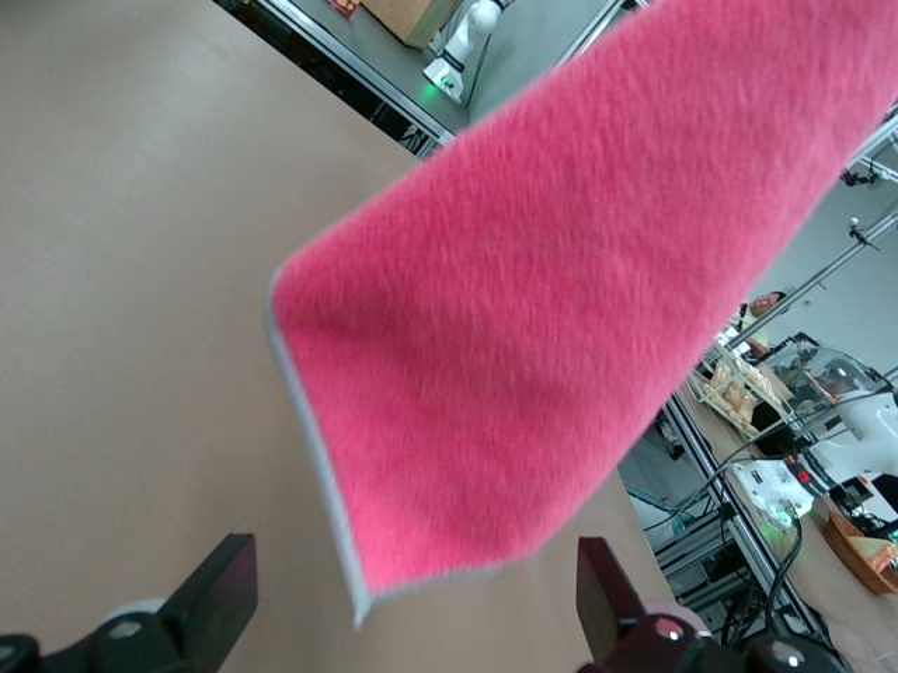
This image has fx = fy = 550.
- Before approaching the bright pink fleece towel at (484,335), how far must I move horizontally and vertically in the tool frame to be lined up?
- right by 0.020 metres, up by 0.063 metres
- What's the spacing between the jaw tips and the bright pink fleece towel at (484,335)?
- 0.068 metres
